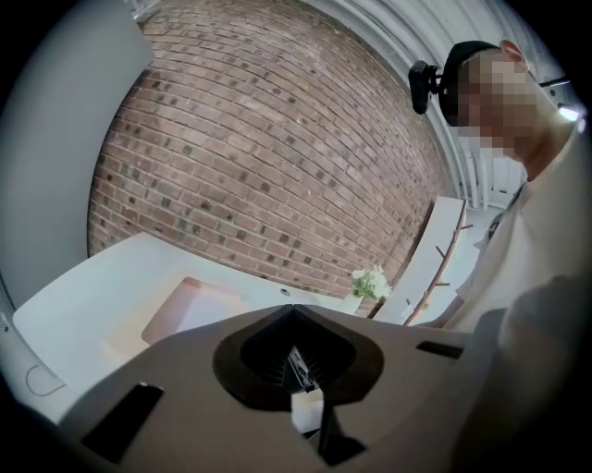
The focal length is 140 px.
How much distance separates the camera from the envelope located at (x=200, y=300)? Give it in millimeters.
344 millimeters

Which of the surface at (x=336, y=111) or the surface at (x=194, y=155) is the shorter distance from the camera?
the surface at (x=194, y=155)

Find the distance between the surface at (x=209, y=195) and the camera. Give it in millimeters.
497 millimeters

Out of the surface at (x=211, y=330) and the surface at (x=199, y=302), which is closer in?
the surface at (x=211, y=330)

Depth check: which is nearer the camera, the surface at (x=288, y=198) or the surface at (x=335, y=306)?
the surface at (x=288, y=198)

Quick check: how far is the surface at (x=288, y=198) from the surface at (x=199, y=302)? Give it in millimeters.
510 millimeters

